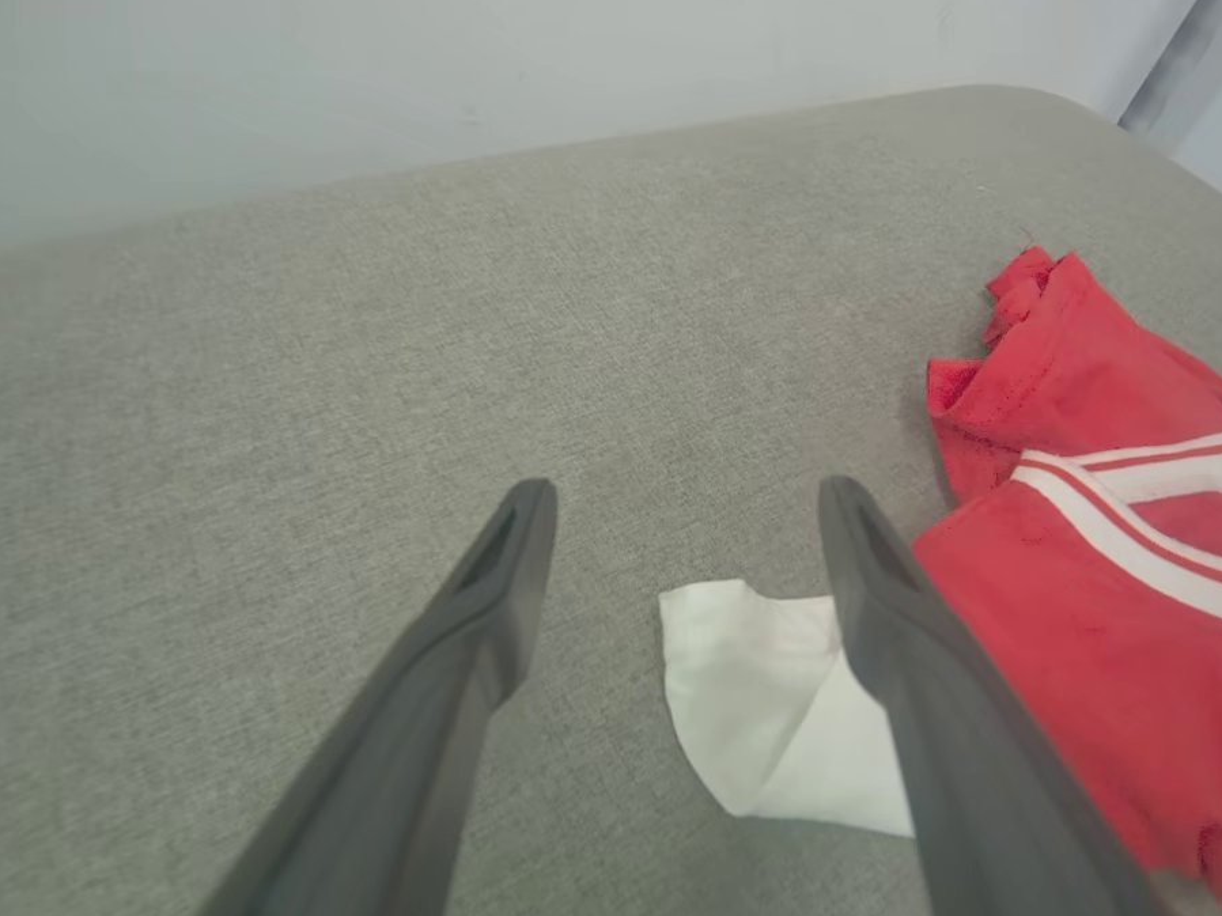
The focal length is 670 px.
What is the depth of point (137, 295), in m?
0.244
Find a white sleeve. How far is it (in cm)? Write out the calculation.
Pixel: (771, 704)
Endpoints: (745, 582), (803, 818)
Size in pixels = √((803 − 745)² + (818 − 582)²) = 243 px
Real size ≈ 6.0 cm
Depth = focal length × real size ÷ size in pixels = 670 × 6.0 ÷ 243 = 16.5 cm
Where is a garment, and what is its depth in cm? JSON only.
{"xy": [1218, 609], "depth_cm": 18.0}
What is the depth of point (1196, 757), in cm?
15.5
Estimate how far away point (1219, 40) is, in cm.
76.7
